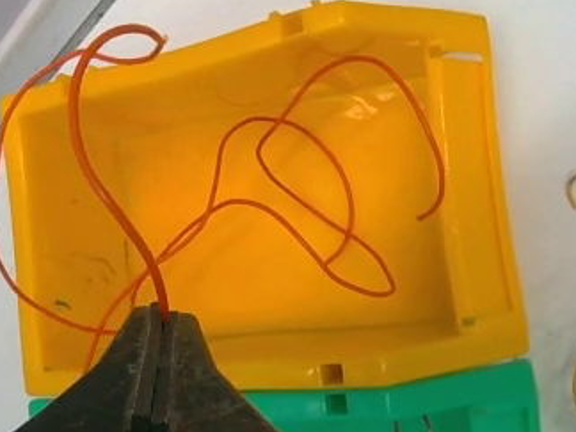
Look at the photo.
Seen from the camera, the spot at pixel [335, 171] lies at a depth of thirty centimetres.
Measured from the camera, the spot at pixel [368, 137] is twenty-nine centimetres away.
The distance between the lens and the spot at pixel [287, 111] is thirty centimetres.
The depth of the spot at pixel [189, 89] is twenty-six centimetres.
